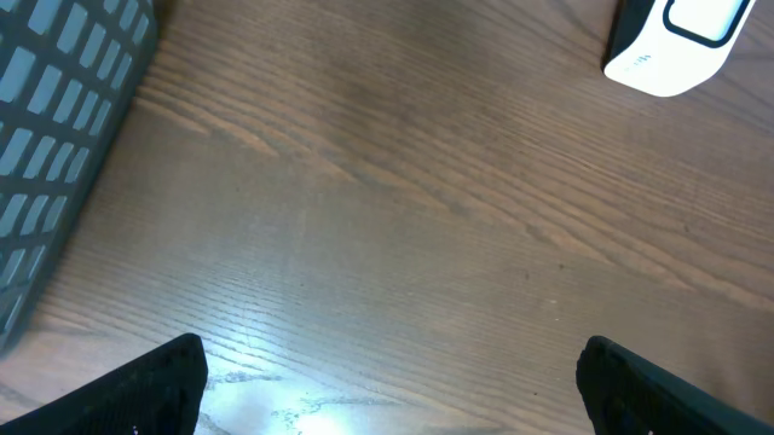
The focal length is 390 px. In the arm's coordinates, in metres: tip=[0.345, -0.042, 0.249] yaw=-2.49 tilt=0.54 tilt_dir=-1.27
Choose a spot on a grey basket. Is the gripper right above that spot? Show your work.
Grey basket: pixel (76, 42)
Going straight down, the gripper lands at: (331, 269)
Offset right in the picture ≈ -0.148 m
Offset up in the picture ≈ 0.136 m
Picture right, in the arm's axes = (cos(yaw), sin(yaw)) = (cos(-2.49), sin(-2.49)) = (-0.795, -0.606)
Picture up, in the arm's axes = (-sin(yaw), cos(yaw)) = (0.606, -0.795)
Move = offset right × picture right + offset up × picture up = -0.148 × (-0.795, -0.606) + 0.136 × (0.606, -0.795) = (0.200, -0.018) m
Goal = tip + move = (0.345, -0.042) + (0.200, -0.018) = (0.545, -0.060) m
Distance to move = √(0.200² + (-0.018)²) = 0.201 m
Lined up (within 0.02 m)? 0.201 ≥ 0.02, so no
